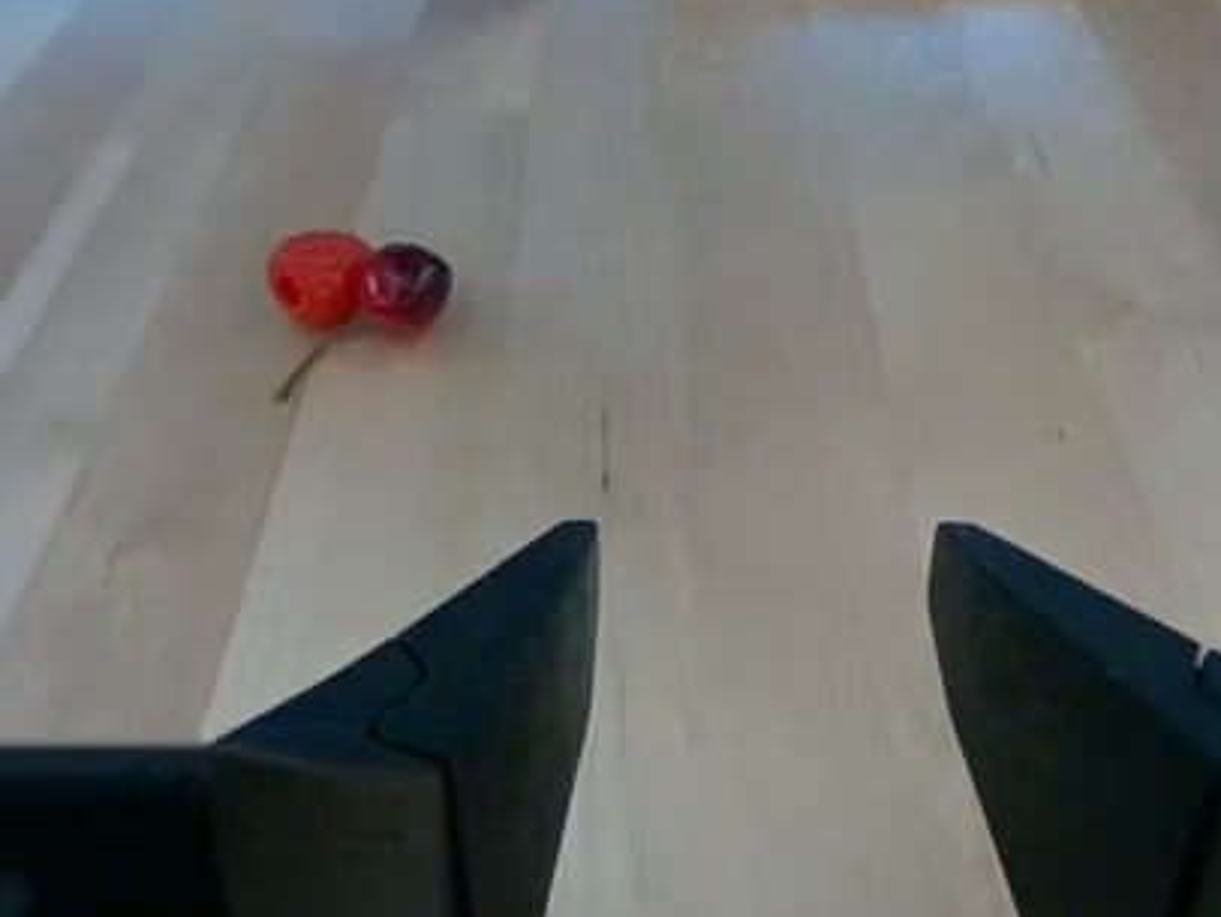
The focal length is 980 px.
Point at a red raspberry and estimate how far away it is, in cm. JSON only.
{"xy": [317, 266], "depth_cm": 23.9}
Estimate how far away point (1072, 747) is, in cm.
7.5
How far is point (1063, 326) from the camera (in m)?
0.238
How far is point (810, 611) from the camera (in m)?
0.190
